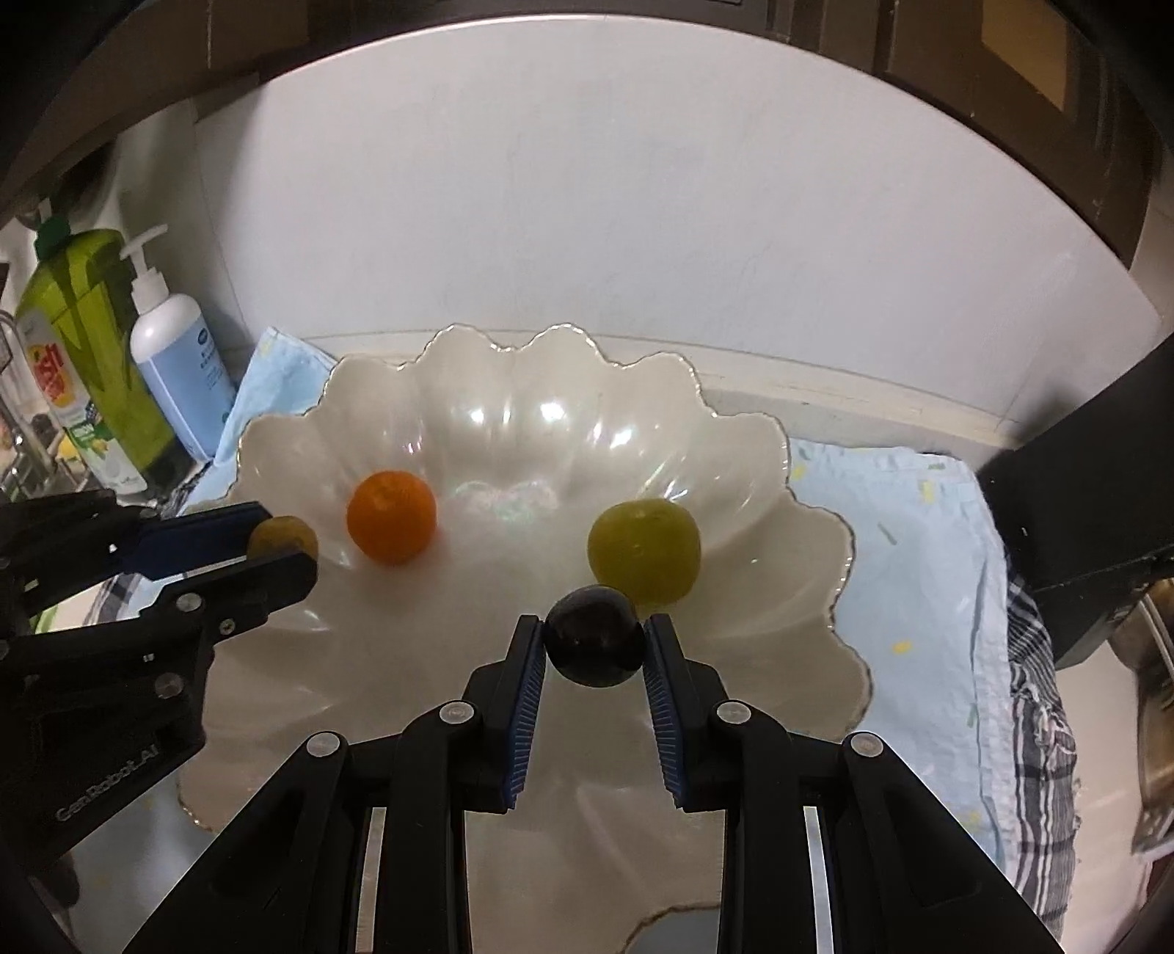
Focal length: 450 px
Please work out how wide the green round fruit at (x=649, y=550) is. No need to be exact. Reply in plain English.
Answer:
Looks like 5 cm.
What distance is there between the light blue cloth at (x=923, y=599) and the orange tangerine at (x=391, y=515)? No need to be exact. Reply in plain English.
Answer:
That's roughly 29 cm.
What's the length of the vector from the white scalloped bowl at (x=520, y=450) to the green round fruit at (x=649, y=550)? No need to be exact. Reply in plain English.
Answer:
Straight line: 10 cm.
